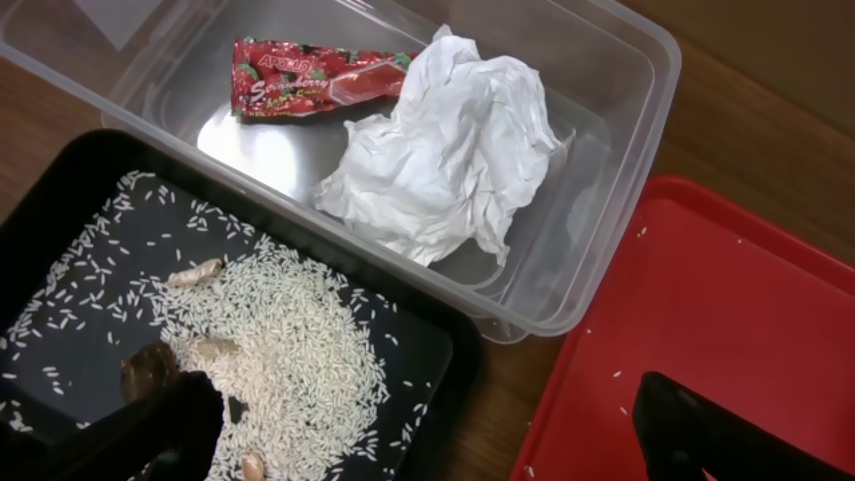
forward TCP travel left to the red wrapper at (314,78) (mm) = 252
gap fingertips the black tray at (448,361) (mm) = 197
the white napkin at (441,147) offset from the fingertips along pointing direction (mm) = 194
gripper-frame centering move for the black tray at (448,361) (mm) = right 14 / down 125
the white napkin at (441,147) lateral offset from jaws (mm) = right 9
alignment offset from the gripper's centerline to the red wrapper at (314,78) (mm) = left 79 / up 42
